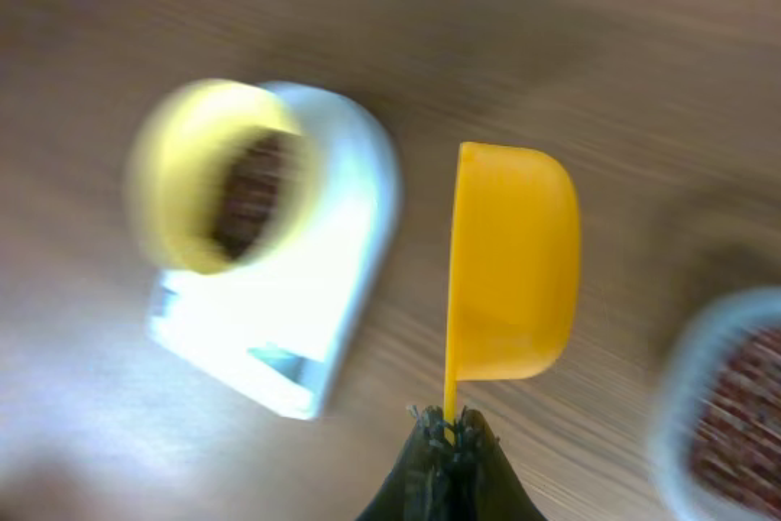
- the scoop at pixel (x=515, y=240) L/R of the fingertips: right
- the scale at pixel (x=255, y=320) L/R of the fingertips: left
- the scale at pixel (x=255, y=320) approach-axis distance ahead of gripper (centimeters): 21
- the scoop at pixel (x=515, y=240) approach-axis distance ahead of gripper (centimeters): 2
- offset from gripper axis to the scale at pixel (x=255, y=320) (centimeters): left 15, down 11
